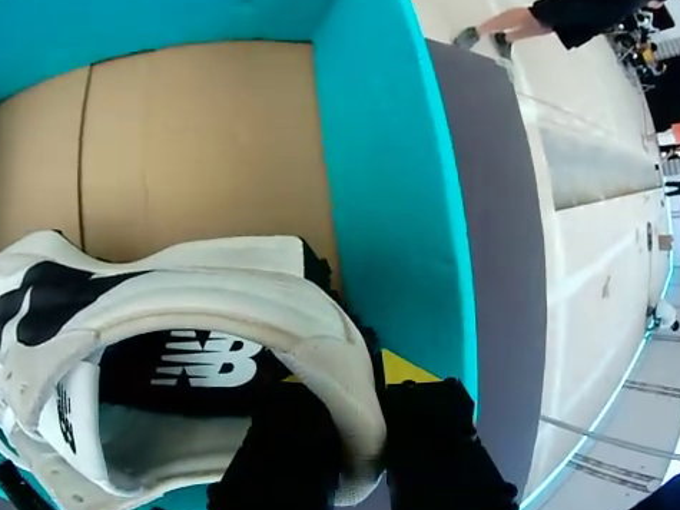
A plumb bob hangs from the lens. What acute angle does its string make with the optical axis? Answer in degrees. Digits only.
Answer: 22
